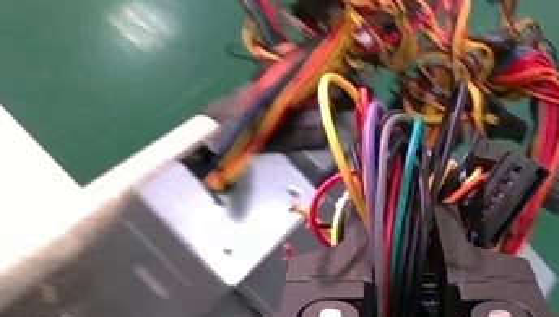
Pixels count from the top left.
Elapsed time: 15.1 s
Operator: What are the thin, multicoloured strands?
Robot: They are bundles of insulated electrical wires.
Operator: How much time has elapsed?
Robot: 15.1 seconds
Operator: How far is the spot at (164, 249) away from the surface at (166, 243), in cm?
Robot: 0.5 cm
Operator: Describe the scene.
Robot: A dark gripper at the bottom of the view is among many coloured wires, some ending in black connectors. Grey metal casing lies beneath them, and more tangled wires spread over a green surface. A bright white area is at the left.
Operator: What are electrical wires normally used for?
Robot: Carrying power or signals
